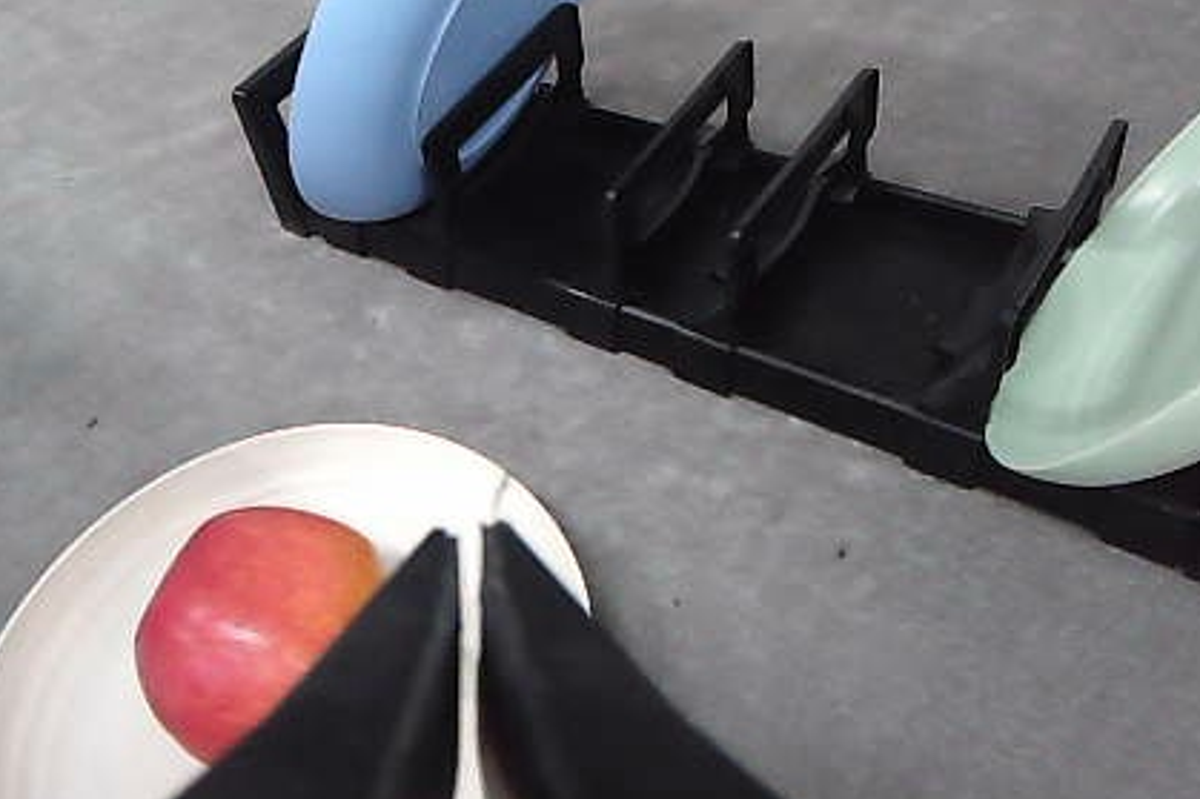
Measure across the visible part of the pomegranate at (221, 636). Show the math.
Physical span ≈ 7.3 cm
Endpoints: (155, 712), (323, 520)
Span in pixels = √((323 - 155)² + (712 - 520)²) = 255 px
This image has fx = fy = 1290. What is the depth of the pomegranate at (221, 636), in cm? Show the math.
Depth = focal length · physical span / span in pixels = 1290 · 7.3 / 255 = 36.9 cm
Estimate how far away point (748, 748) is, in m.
0.381
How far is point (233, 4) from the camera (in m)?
0.768
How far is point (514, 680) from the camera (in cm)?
9.4
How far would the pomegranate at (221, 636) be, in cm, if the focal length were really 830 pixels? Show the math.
Depth = focal length · physical span / span in pixels = 830 · 7.3 / 255 = 23.8 cm
